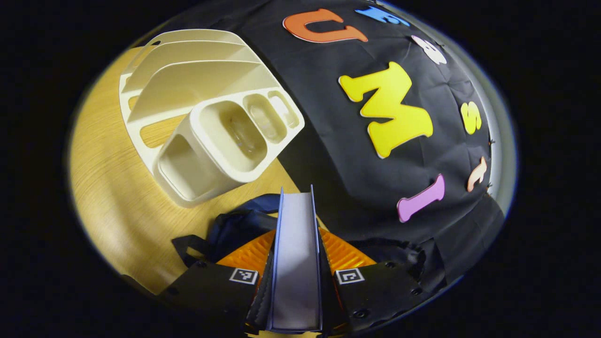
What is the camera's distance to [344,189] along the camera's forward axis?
0.557 meters

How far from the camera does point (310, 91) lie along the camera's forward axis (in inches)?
16.88

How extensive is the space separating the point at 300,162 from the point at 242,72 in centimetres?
39.5

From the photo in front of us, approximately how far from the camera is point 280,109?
263 millimetres

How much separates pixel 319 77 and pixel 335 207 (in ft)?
1.900

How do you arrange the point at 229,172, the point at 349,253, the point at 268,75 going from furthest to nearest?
the point at 268,75
the point at 229,172
the point at 349,253

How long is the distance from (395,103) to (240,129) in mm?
524

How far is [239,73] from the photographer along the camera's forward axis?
9.41 inches

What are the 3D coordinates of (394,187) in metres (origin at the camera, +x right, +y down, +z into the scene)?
(0.380, 0.073, 0.510)

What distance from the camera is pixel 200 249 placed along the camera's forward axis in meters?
0.153

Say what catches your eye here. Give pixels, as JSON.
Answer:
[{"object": "bookshelf", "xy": [206, 117]}, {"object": "table", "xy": [108, 188]}]

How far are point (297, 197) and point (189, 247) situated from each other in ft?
0.603

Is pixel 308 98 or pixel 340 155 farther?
pixel 340 155

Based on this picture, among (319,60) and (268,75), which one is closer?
(268,75)

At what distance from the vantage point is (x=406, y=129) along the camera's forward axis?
429mm

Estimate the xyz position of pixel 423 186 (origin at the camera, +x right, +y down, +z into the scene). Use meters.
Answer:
(0.540, 0.077, 0.478)

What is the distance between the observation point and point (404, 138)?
44.4cm

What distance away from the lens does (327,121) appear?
467 millimetres
